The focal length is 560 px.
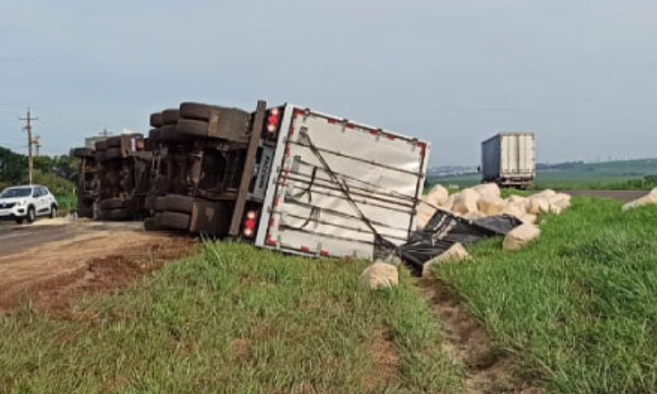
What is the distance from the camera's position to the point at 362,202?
10851 millimetres

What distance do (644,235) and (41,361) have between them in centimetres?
792

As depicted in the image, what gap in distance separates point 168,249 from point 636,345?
27.8ft

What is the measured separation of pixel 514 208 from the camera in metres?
15.2

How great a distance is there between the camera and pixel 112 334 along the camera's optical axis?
5.16m

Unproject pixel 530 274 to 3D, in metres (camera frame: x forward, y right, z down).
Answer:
(7.07, 2.58, 1.00)

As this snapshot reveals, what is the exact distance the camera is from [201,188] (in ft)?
37.2

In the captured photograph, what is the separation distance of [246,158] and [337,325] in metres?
5.71

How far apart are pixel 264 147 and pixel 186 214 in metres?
1.96

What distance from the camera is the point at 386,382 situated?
13.9 ft

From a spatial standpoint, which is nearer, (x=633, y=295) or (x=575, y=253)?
(x=633, y=295)

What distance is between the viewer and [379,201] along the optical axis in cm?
1096

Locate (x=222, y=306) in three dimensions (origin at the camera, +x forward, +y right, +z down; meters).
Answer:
(6.44, -1.21, 1.26)

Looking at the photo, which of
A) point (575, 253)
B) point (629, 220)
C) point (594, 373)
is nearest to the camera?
point (594, 373)

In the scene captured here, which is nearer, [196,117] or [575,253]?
[575,253]

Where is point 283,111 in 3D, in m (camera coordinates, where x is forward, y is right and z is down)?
(10.45, -0.81, -1.55)

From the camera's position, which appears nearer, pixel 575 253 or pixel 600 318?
pixel 600 318

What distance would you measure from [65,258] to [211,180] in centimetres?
302

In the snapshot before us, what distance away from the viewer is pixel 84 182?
72.7ft

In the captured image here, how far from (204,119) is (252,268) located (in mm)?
3486

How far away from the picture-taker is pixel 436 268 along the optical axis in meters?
8.89

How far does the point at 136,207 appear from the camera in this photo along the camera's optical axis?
19.1 metres

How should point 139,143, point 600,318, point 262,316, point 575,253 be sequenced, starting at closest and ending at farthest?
point 600,318, point 262,316, point 575,253, point 139,143
